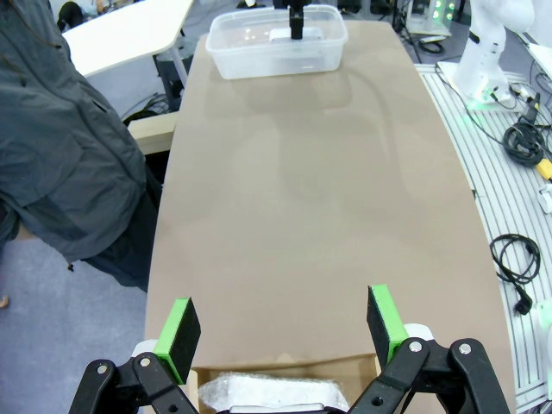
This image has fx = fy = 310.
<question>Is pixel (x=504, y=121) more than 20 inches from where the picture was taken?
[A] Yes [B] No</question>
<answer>[A] Yes</answer>
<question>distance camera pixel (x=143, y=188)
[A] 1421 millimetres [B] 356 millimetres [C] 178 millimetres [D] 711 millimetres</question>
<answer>[D] 711 millimetres</answer>
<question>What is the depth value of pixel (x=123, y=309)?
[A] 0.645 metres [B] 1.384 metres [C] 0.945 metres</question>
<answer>[B] 1.384 metres</answer>
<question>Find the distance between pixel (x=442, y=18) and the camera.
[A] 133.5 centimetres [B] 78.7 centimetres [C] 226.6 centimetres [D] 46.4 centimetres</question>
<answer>[C] 226.6 centimetres</answer>
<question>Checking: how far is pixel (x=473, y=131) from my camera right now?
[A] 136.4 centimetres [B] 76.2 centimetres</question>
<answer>[B] 76.2 centimetres</answer>
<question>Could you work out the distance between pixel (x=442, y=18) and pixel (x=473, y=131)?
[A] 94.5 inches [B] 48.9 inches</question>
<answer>[A] 94.5 inches</answer>
